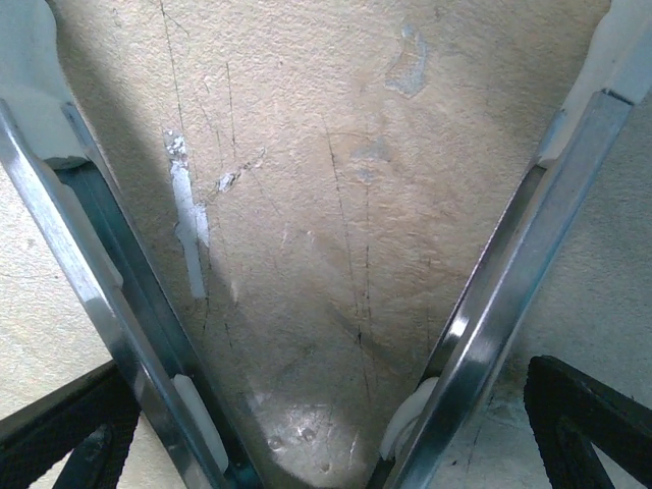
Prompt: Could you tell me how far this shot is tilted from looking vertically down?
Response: 8 degrees.

